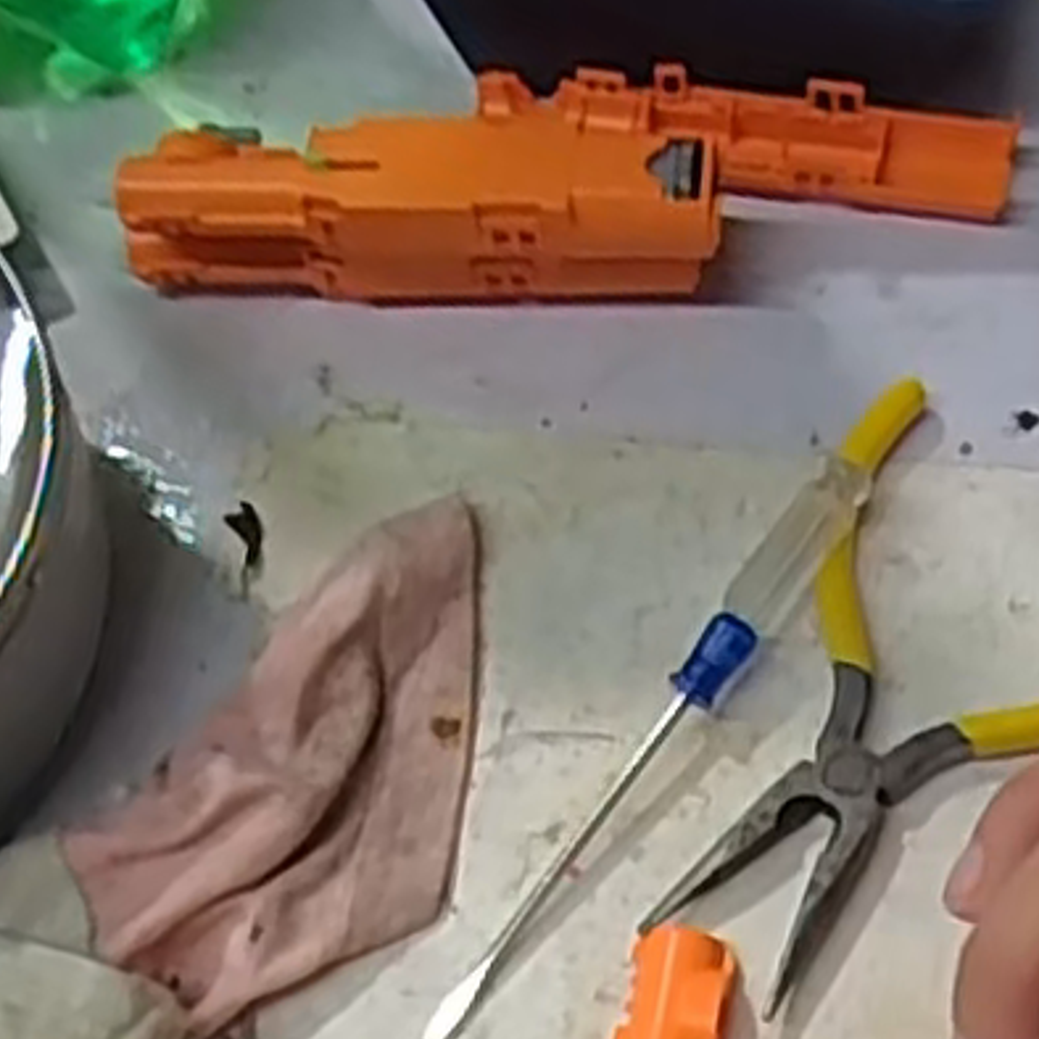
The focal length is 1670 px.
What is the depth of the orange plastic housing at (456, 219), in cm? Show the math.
Edge pixels: (114, 208), (718, 208)
Real size ≈ 12.3 cm
Size in the image = 718 − 114 = 604 px
Distance from the camera = focal length × real size ÷ size in the image = 1670 × 12.3 ÷ 604 = 34.0 cm
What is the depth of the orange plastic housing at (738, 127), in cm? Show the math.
Edge pixels: (477, 102), (1016, 166)
Real size ≈ 11.8 cm
Size in the image = √((1016 − 477)² + (166 − 102)²) = 543 px
Distance from the camera = focal length × real size ÷ size in the image = 1670 × 11.8 ÷ 543 = 36.3 cm
